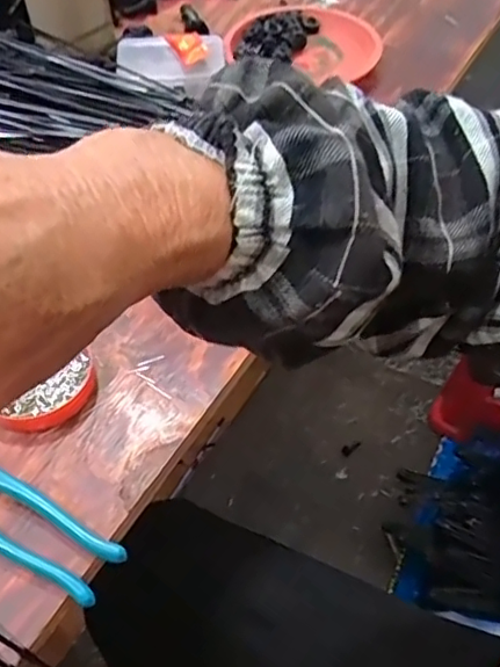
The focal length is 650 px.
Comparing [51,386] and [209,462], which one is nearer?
[51,386]

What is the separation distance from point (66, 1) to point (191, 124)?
525 mm

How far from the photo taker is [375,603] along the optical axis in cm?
50.1

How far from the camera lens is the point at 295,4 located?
765mm

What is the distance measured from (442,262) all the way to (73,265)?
13.5 centimetres

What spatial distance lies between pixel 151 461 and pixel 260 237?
239 millimetres

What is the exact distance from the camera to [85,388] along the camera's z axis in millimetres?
439

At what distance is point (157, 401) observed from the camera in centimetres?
43.5

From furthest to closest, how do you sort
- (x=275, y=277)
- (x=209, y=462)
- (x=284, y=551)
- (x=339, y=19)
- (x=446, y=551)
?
(x=209, y=462) > (x=446, y=551) > (x=339, y=19) > (x=284, y=551) > (x=275, y=277)

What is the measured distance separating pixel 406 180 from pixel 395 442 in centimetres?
113.5

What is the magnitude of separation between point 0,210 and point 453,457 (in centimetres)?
117.5

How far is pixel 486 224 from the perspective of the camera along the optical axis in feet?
0.80

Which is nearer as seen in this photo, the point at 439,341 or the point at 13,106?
the point at 439,341

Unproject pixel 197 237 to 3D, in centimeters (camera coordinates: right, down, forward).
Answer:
(-1.5, -2.8, 19.7)

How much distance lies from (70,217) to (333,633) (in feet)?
1.36

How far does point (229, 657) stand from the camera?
0.49 m

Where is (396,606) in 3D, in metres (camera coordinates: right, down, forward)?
(0.118, 0.220, 0.502)

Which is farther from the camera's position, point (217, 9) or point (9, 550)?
point (217, 9)

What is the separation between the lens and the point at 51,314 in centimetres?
17.1

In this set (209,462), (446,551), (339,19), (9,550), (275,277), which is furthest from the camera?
(209,462)

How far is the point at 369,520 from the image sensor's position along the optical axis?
3.884ft

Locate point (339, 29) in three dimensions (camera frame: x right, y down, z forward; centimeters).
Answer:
(9.5, -31.9, 72.7)

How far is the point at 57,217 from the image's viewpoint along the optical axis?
0.17 meters
